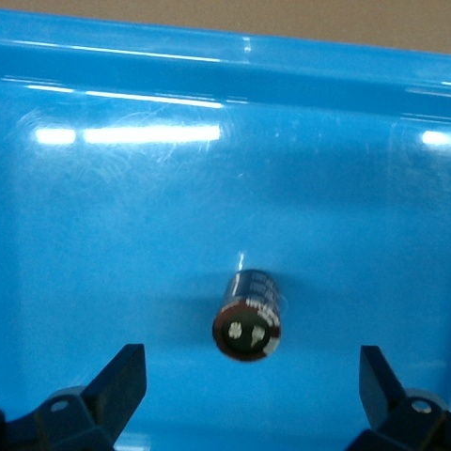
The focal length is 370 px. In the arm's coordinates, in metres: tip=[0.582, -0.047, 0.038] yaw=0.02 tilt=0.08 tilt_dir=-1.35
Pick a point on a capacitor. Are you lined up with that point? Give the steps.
Capacitor: pixel (247, 317)
Spot straight below the gripper: (252, 367)
Offset right in the image ≈ -0.001 m
Offset up in the image ≈ 0.025 m
Image right, in the arm's axes = (cos(yaw), sin(yaw)) = (cos(0.02), sin(0.02)) = (1.000, 0.020)
Image up, in the arm's axes = (-sin(yaw), cos(yaw)) = (-0.020, 1.000)
Move = offset right × image right + offset up × image up = -0.001 × (1.000, 0.020) + 0.025 × (-0.020, 1.000) = (-0.002, 0.025) m
Target = tip + move = (0.582, -0.047) + (-0.002, 0.025) = (0.580, -0.022) m
Distance to move = √((-0.002)² + 0.025²) = 0.025 m
Lined up (within 0.02 m)? 0.025 ≥ 0.02, so no
